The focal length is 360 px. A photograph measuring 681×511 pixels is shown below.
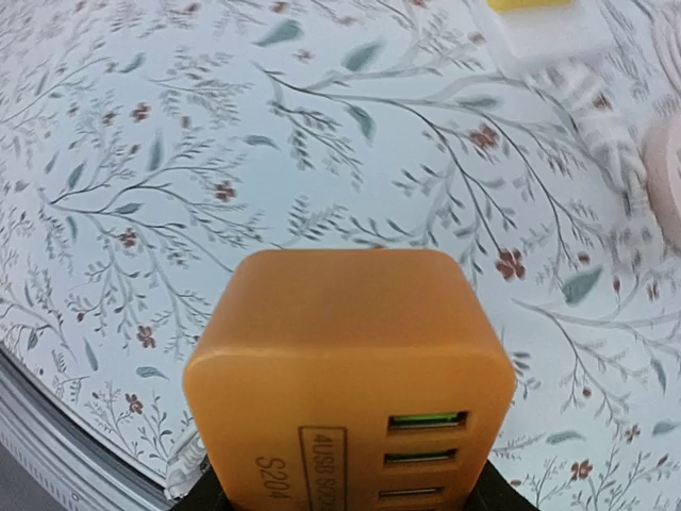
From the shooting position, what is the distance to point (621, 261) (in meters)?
0.18

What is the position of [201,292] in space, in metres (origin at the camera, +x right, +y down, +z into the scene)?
(-0.092, 0.026, 0.226)

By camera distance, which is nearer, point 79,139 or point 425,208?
point 425,208

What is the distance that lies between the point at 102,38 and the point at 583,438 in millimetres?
503

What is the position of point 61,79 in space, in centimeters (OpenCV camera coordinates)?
(-27.4, -17.0, 25.2)

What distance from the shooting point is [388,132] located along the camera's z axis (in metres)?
0.20

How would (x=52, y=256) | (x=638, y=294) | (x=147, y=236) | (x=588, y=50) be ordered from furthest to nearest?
(x=52, y=256)
(x=147, y=236)
(x=638, y=294)
(x=588, y=50)

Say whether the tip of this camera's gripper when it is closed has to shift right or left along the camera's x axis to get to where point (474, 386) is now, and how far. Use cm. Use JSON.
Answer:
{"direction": "right", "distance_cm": 1.9}

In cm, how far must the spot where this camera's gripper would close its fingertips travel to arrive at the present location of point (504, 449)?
16.4

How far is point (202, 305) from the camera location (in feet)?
0.74

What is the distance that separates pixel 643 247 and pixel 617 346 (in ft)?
0.21

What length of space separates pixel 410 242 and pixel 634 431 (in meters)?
0.22

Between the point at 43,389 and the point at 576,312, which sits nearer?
the point at 576,312

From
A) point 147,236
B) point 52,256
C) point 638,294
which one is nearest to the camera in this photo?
point 638,294

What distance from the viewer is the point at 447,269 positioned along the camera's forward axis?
0.231ft

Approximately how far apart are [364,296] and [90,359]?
299mm

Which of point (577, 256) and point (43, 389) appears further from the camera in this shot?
point (43, 389)

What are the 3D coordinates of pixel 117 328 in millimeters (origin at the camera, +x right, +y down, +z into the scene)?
(-174, 58, 241)

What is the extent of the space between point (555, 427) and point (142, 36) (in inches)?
16.78

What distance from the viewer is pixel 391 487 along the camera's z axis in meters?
0.06

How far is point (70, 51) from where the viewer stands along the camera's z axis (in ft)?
0.82

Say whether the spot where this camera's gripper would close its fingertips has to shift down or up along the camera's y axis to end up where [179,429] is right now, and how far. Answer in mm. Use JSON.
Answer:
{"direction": "down", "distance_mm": 81}

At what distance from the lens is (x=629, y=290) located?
180mm

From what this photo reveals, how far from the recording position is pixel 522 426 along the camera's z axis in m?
0.19

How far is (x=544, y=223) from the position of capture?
0.19 m

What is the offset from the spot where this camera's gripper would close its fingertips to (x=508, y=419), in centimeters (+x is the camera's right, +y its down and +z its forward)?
(10.3, 5.2, 10.2)

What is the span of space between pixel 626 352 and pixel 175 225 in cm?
31.4
